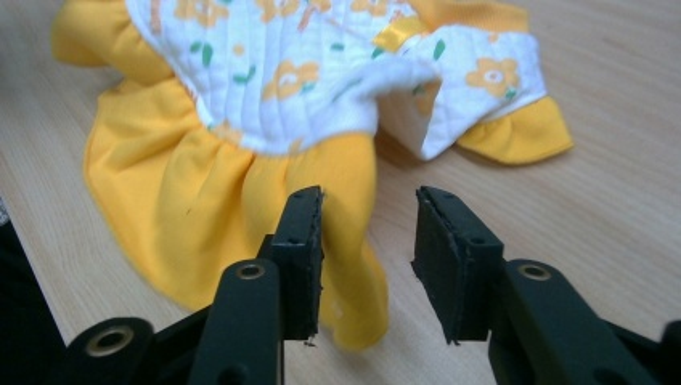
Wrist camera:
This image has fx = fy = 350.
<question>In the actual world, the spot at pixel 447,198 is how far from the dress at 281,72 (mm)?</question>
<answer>approximately 121 millimeters</answer>
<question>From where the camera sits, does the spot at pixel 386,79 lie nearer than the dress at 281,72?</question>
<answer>yes</answer>
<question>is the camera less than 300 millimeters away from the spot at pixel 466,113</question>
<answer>yes</answer>
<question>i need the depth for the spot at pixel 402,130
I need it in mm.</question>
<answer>approximately 175 millimeters</answer>
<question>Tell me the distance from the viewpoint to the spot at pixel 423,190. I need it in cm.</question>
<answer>approximately 9.9 centimeters</answer>
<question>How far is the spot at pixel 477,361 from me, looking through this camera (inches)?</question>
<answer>approximately 5.2 inches</answer>
